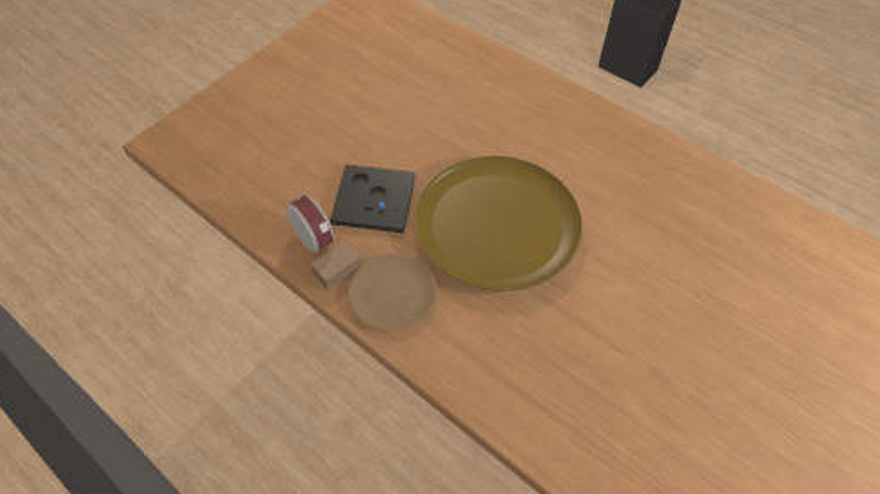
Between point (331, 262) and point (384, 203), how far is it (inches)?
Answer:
5.6
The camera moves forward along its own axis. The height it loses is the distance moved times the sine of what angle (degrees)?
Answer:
56
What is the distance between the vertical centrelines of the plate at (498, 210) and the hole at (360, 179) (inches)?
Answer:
9.2
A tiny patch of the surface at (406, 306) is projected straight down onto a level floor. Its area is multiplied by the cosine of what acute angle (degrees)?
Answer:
2
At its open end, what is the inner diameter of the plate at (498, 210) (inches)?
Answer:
9.9
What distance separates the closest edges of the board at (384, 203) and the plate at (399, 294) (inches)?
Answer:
1.7
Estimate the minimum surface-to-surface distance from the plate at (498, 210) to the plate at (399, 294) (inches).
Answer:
0.5
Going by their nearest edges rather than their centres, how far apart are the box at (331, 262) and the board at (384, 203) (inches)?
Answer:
1.7
